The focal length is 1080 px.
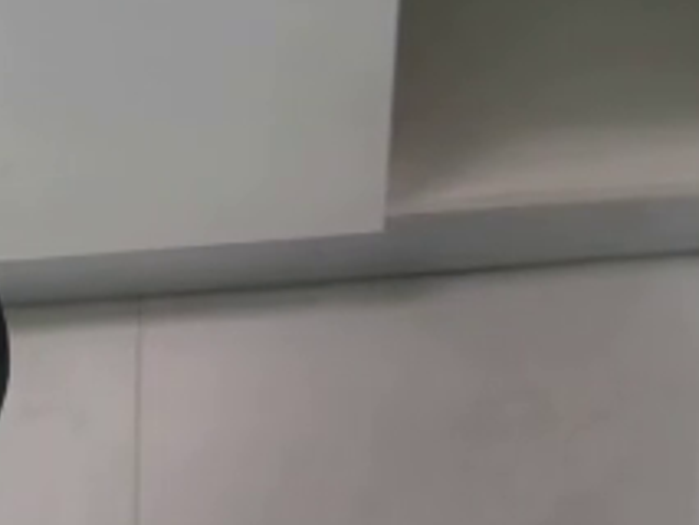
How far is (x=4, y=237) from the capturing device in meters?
0.798

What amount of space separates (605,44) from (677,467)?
0.377 meters

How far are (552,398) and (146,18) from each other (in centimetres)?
43.1

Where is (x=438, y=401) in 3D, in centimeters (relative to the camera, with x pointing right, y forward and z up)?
(6.9, 85.6, -11.4)

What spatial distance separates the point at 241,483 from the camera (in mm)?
799

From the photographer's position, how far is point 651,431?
0.843 m

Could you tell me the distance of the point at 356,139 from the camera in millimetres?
774

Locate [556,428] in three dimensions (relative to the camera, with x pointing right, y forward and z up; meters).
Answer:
(0.162, 0.842, -0.133)

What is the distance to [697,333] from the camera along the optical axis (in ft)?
2.998

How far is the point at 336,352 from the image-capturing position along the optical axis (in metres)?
0.887

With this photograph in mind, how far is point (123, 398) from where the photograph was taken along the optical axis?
84.9cm

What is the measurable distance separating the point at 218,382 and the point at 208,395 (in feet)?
0.051

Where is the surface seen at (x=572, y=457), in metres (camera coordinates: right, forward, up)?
(0.172, 0.823, -0.153)

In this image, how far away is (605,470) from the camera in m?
0.815

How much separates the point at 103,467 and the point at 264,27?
1.154ft

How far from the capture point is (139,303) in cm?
91.8
